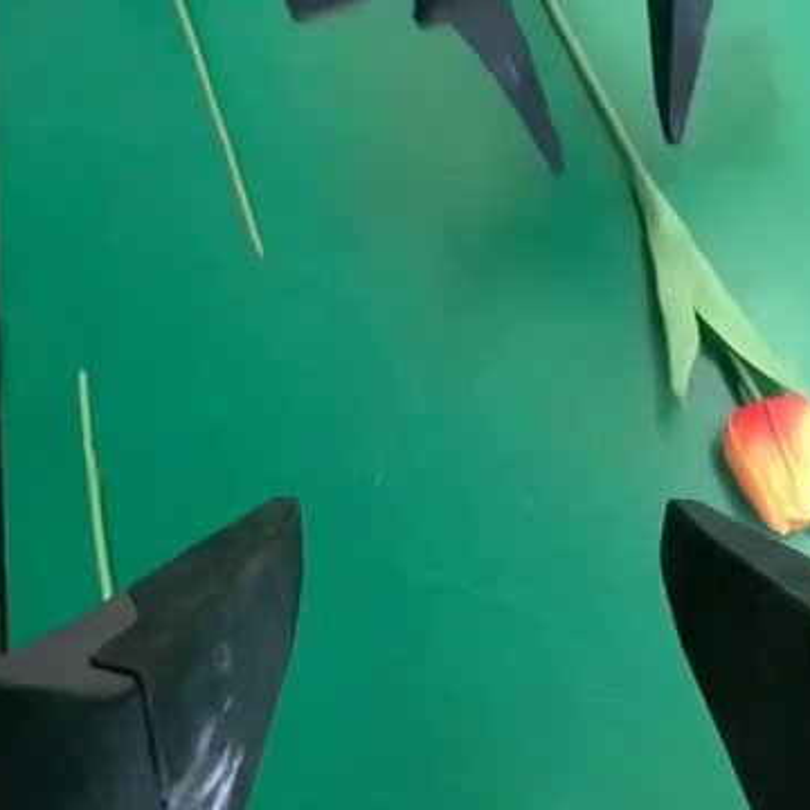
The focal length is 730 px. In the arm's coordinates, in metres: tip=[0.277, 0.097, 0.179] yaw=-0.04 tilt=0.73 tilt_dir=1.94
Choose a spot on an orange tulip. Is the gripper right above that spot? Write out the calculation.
Orange tulip: pixel (779, 442)
Where the gripper would land: (605, 591)
Offset right in the picture ≈ 0.061 m
Offset up in the picture ≈ 0.045 m
Picture right, in the arm's axes = (cos(yaw), sin(yaw)) = (cos(-0.04), sin(-0.04)) = (0.999, -0.040)
Picture up, in the arm's axes = (-sin(yaw), cos(yaw)) = (0.040, 0.999)
Move = offset right * picture right + offset up * picture up = 0.061 * (0.999, -0.040) + 0.045 * (0.040, 0.999) = (0.063, 0.043) m
Target = tip + move = (0.277, 0.097) + (0.063, 0.043) = (0.340, 0.140) m
Length of the move = sqrt(0.063^2 + 0.043^2) = 0.076 m
Lined up (within 0.02 m)? 0.076 >= 0.02, so no
